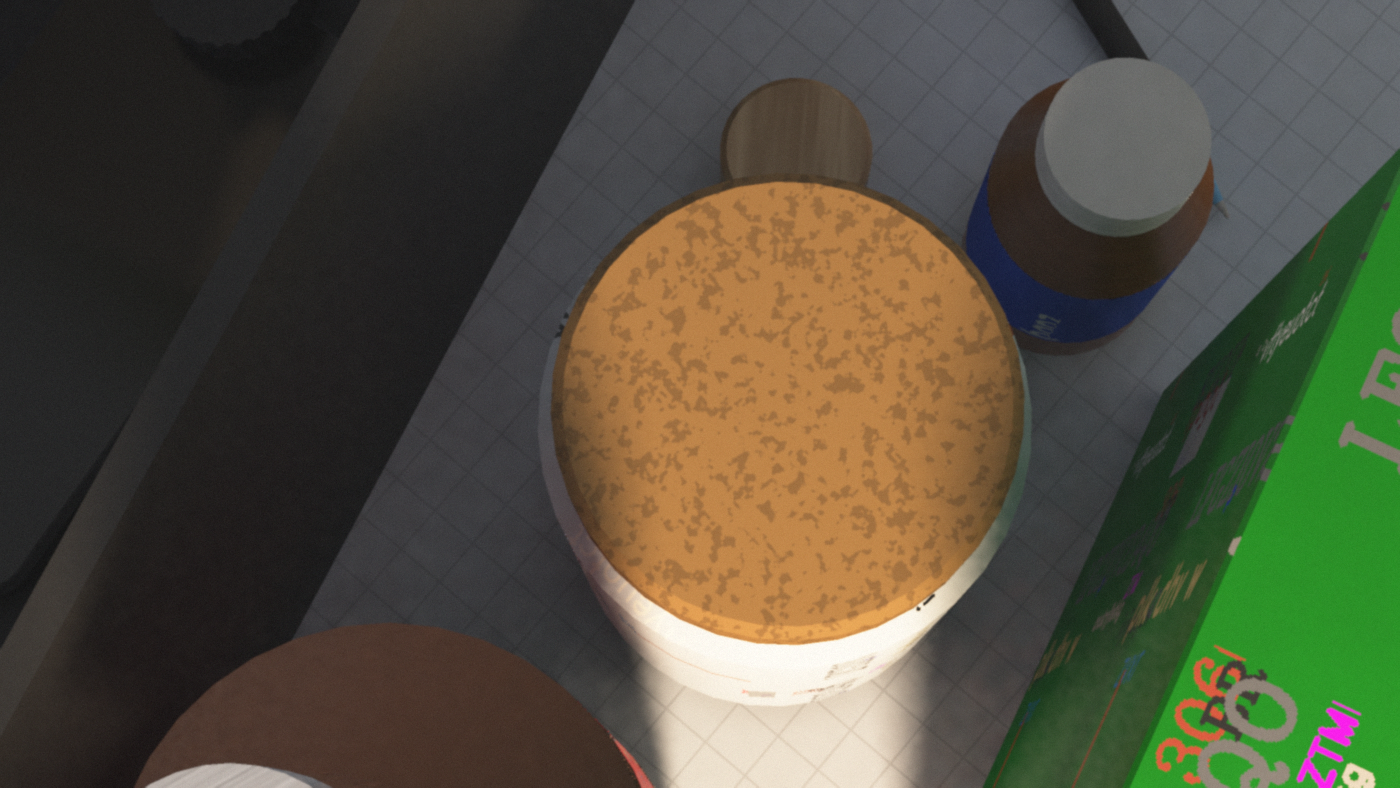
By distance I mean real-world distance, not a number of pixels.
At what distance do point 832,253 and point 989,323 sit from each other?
1.08 inches

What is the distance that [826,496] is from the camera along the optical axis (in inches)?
16.15

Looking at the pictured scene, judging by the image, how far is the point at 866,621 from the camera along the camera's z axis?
408 mm

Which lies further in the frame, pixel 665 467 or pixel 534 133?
pixel 534 133

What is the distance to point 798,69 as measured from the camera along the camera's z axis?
0.568 meters

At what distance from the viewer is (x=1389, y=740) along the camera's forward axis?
339 mm

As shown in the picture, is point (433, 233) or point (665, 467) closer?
point (665, 467)

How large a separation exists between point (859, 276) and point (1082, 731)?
0.264ft

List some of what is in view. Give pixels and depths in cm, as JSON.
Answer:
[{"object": "bottle", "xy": [1092, 203], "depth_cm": 46.2}]

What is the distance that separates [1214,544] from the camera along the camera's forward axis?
360 millimetres

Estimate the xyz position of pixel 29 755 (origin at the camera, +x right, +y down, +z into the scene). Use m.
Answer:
(-0.102, 0.055, 0.396)

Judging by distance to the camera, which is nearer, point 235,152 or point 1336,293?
point 1336,293

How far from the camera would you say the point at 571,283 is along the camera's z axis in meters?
0.561

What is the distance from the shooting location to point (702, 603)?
0.407 metres

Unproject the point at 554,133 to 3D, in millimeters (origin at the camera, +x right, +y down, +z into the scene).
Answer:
(-31, -56, 556)

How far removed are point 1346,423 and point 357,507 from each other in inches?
10.09

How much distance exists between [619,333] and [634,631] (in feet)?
0.247

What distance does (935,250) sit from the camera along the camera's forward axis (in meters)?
0.417
